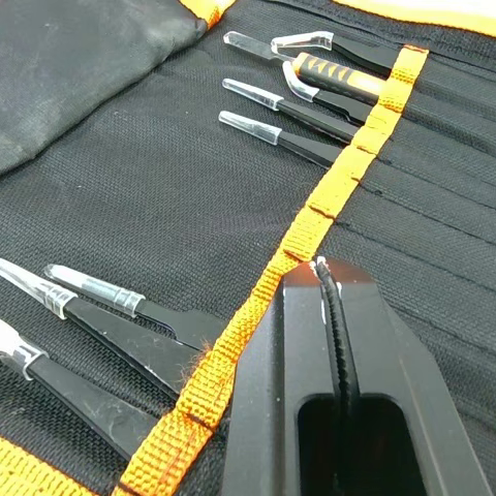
### Could the gripper sweep through the whole left half of the photo and hit the tool roll?
Yes.

### Which object has less sideways clearance from the picture's left border, the orange-and-black ribbed grip or the tool roll?
The tool roll.

### If this image were a map with north pointing down, which of the tool roll or the orange-and-black ribbed grip would lie further north?
The tool roll.

